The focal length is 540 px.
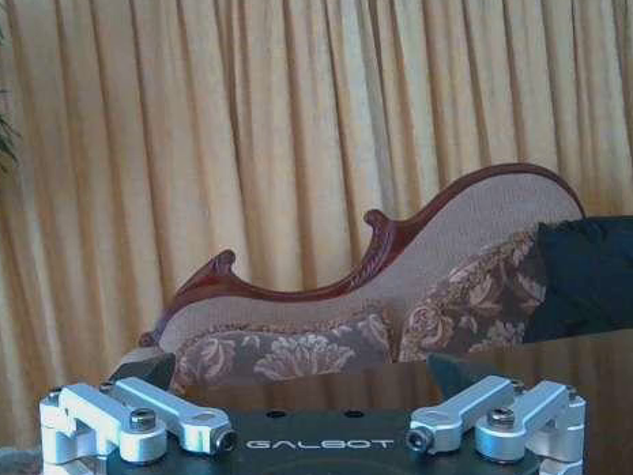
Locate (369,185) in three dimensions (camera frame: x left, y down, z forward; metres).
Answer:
(-0.237, -0.235, 2.465)

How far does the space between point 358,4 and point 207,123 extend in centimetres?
86.4

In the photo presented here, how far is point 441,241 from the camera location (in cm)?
197.7

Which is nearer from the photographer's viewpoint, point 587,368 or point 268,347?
point 587,368

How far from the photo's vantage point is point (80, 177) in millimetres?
2306

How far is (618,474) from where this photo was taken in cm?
47.3

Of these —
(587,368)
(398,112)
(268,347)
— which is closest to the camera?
(587,368)

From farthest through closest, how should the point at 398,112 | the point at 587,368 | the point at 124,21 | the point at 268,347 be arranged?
1. the point at 398,112
2. the point at 124,21
3. the point at 268,347
4. the point at 587,368

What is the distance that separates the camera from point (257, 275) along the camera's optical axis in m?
2.475

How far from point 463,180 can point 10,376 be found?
208.9 cm

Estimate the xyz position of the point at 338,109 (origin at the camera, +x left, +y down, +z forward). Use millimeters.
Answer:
(-96, -583, 2460)

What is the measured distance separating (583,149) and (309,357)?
1.839 metres

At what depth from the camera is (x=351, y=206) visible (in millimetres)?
2495

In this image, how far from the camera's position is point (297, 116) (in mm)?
2450

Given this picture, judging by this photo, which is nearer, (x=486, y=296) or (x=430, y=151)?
(x=486, y=296)

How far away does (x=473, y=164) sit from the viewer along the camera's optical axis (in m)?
2.579

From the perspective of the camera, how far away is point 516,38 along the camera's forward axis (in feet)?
8.497

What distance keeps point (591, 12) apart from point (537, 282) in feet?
5.312

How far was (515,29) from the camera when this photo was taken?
258.7 cm

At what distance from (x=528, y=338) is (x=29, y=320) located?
2.036 meters

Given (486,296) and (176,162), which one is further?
(176,162)

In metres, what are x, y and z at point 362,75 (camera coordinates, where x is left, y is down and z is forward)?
(-0.205, -0.730, 2.438)

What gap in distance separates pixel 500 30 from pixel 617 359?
2232 mm
